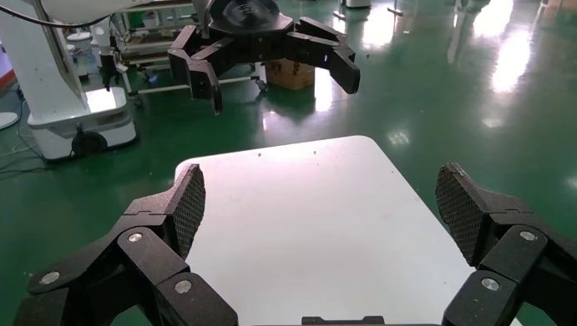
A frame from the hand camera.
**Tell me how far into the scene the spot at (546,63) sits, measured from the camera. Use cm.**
343

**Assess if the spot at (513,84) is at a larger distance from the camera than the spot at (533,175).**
Yes

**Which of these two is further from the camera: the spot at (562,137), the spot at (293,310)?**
spot at (562,137)

